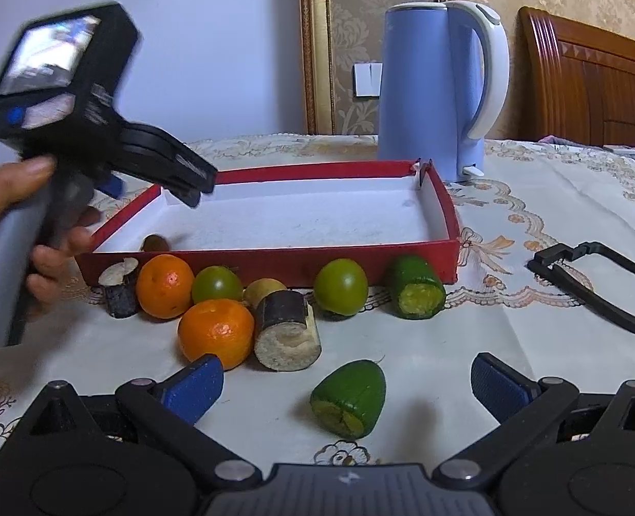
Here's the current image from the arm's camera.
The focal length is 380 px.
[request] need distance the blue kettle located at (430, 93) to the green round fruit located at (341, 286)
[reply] About 31 cm.
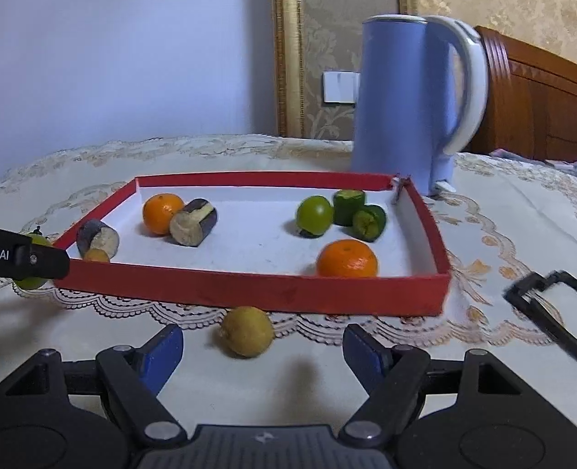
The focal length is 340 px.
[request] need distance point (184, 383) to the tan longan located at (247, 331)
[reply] About 5 cm.
